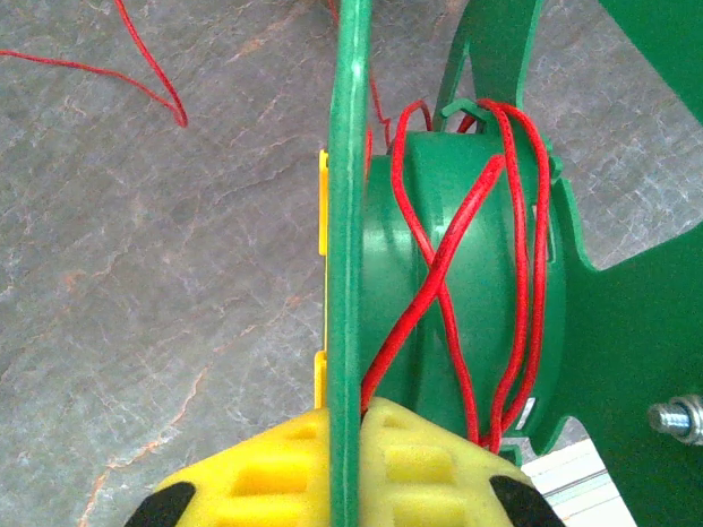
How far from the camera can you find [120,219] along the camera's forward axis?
357 millimetres

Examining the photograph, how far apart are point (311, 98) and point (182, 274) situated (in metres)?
0.174

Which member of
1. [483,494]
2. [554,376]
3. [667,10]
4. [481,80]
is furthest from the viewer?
[481,80]

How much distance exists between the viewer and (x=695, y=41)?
91mm

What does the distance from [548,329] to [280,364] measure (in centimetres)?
26.0

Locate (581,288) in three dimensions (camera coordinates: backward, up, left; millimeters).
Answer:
(-116, -7, -60)

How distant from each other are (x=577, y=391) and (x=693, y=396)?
0.039 metres

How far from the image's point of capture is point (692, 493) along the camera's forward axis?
0.080 metres

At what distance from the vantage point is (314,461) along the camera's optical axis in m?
0.069

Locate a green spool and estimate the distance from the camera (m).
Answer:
[468,271], 0.119 m

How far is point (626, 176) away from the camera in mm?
347

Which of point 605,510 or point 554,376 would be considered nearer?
point 554,376

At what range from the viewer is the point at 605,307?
0.351 ft

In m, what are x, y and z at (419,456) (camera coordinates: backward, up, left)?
(-0.071, -0.031, -0.011)

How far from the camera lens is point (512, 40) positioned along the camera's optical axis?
150mm

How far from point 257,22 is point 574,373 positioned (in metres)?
0.357

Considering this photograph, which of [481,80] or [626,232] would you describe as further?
[626,232]

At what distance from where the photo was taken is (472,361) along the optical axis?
121 mm
